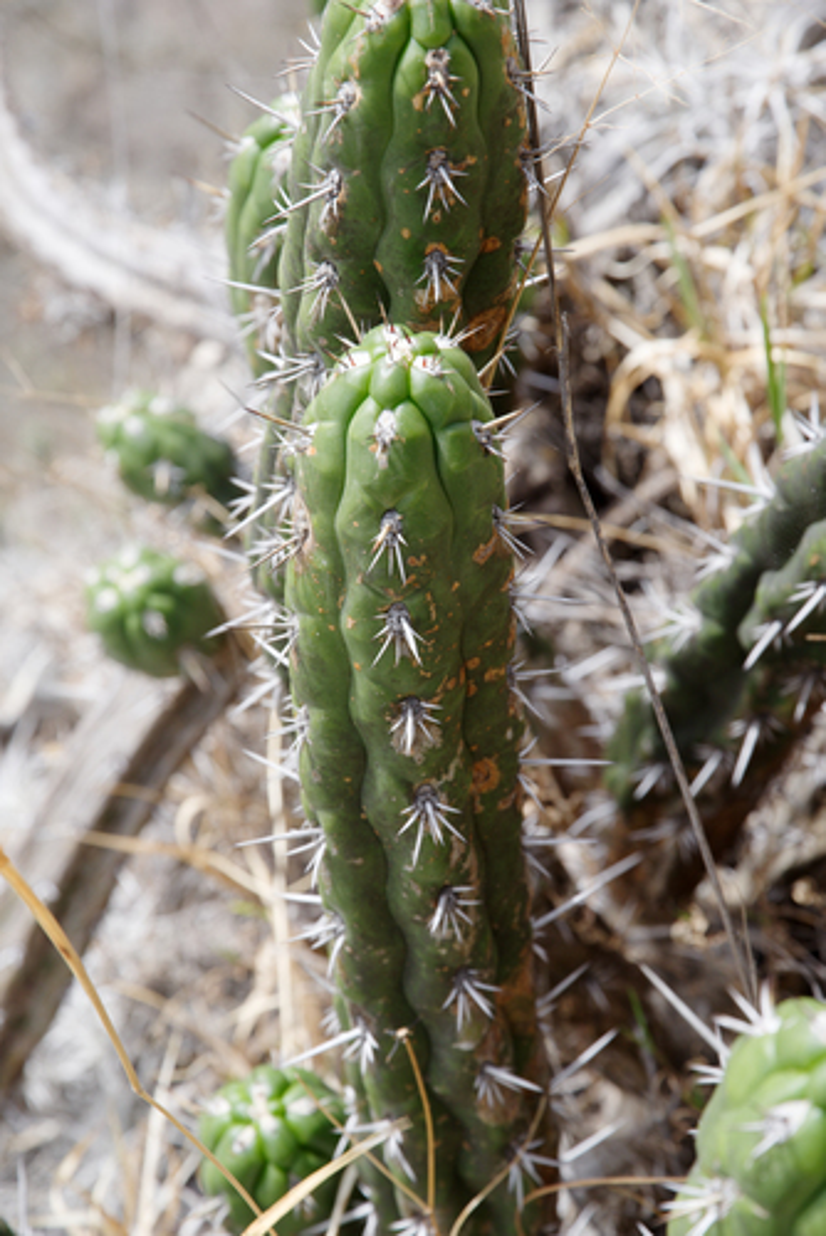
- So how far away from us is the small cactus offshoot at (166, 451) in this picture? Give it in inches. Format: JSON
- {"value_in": 19.5}
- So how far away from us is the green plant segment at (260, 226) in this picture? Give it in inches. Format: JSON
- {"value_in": 13.4}
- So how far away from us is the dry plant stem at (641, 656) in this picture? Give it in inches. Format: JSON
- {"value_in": 11.6}
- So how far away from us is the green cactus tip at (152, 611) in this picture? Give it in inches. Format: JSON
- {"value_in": 19.2}
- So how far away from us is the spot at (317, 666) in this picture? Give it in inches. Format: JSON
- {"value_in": 10.7}
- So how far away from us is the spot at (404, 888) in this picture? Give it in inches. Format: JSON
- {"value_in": 11.5}
